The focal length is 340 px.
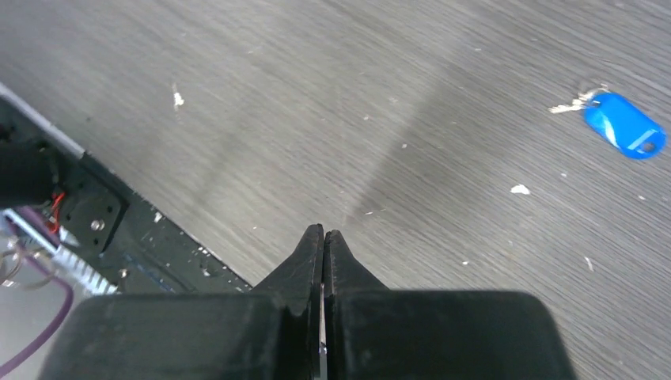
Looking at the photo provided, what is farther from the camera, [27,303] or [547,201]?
[27,303]

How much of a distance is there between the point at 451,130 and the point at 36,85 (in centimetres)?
39.8

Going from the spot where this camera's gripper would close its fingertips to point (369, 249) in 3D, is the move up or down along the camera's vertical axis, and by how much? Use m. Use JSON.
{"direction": "down", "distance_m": 0.025}

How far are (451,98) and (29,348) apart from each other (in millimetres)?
522

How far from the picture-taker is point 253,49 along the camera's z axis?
26.9 centimetres

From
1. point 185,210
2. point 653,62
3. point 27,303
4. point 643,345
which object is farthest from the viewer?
point 27,303

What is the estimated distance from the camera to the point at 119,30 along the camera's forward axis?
30.2 cm

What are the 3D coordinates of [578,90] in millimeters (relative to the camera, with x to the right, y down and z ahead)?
(155, -65, 212)

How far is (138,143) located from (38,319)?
25.5cm

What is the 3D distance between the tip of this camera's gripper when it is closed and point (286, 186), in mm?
135

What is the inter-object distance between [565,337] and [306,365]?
25.1 centimetres

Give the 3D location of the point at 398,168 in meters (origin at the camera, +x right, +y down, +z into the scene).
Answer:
(0.049, -0.019, 0.250)

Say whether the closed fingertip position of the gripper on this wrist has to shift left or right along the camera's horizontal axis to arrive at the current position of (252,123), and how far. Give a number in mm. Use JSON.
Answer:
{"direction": "left", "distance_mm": 61}

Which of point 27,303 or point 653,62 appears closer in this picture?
point 653,62

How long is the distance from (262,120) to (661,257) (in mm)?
288

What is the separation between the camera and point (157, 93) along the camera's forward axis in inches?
11.82

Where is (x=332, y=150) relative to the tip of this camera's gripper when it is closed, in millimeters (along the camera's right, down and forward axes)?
(4, -52, 113)

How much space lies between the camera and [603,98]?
0.677ft

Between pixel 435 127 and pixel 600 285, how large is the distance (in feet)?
0.497

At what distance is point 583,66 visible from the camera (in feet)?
0.687

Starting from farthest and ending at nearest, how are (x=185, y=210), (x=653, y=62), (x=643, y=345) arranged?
1. (x=185, y=210)
2. (x=643, y=345)
3. (x=653, y=62)

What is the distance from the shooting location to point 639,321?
22.1cm

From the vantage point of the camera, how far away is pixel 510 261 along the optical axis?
0.781ft

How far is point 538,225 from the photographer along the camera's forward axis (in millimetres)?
230

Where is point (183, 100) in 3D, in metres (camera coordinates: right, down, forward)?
(-0.128, -0.081, 0.293)

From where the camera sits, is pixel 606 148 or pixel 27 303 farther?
pixel 27 303

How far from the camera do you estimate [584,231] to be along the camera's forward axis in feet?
0.729
